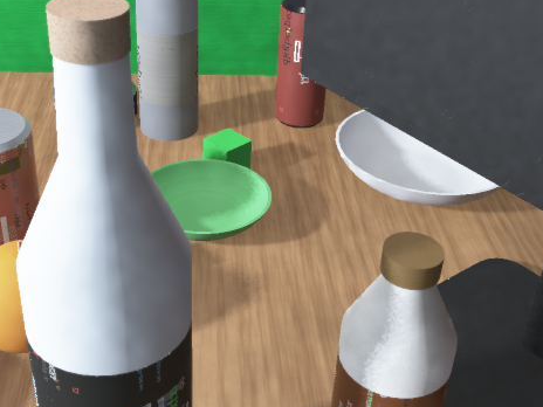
Question: Depth check: which is nearer the camera, the bottle seen at x=167, y=30 or the spot at pixel x=495, y=97? Tell me briefly.
Answer: Should be the spot at pixel x=495, y=97.

Question: Roughly how far is the bowl seen at x=213, y=197 from the spot at pixel x=43, y=381 in the actual scene? Give it in centimetres. Tell me briefly.
Answer: Straight line: 38.0 cm.

Question: Nearer to camera: the spot at pixel x=25, y=282, or the bowl seen at x=213, y=197? Tell me briefly.
Answer: It's the spot at pixel x=25, y=282.

Question: Find which of the cube seen at x=228, y=147 and the spot at pixel x=331, y=48 lies farther from the camera. Tell me briefly.
Answer: It would be the cube seen at x=228, y=147.

Question: the spot at pixel x=144, y=28 further than 30 cm from cam
Reply YES or NO.
Answer: YES.

Question: Kindly provide the distance between the cube seen at x=228, y=147 and the bottle seen at x=167, y=30. Give it in centimetres. Tell me briefly.
Answer: Best guess: 12.5 cm.

